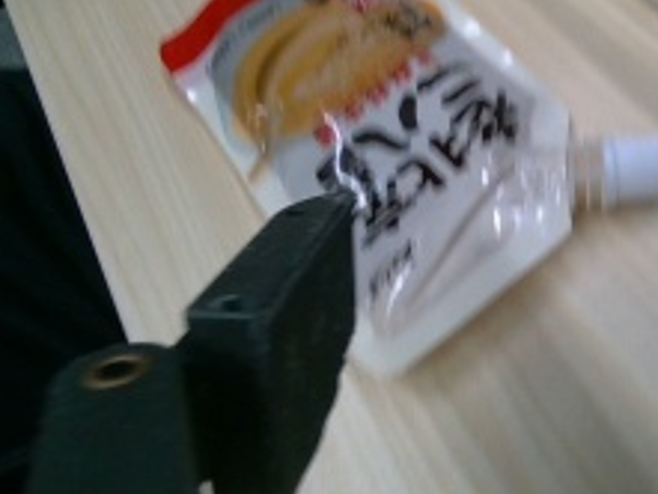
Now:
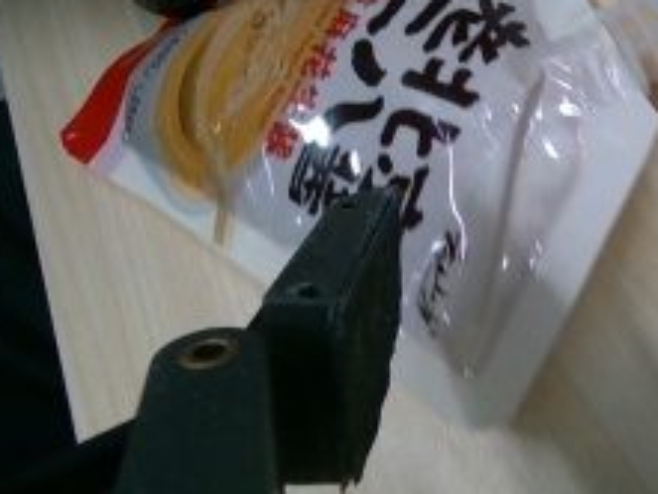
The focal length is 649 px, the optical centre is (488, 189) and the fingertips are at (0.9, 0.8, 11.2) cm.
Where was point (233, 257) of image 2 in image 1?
[258, 197]
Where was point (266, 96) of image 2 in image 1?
[328, 97]
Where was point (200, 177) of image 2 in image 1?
[255, 127]
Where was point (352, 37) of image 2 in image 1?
[404, 84]
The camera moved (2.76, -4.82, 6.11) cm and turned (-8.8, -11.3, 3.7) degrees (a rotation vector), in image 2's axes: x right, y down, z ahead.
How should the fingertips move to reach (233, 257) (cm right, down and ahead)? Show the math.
In image 1: (258, 197)
Lens distortion: small
Without the rotation = (258, 197) rotated by (8.8, 11.3, -3.7) degrees = (391, 109)
Shift in x = 391 - 233 = 158 px
Pixels from centre = 391 - 488 = -97 px
Depth = (focal length * move right - pixels from centre * move ahead) / shift = (649 * 2.76 - (-97) * 6.11) / 158 = (1791.24 - (-592.67)) / 158 = 2383.91 / 158 = 15.1 cm
Right of the camera = (x - centre x) * depth / focal length = (233 - 488) * 15.1 / 649 = -5.9 cm
Down from the camera = (y - centre y) * depth / focal length = (257 - 189) * 15.1 / 649 = 1.6 cm
From the fingertips = (right, down, depth) - fingertips = (-5.9, 1.6, 15.1) - (0.9, 0.8, 11.2) = (-6.8, 0.8, 3.9) cm
Is that point where the fingertips would close? no
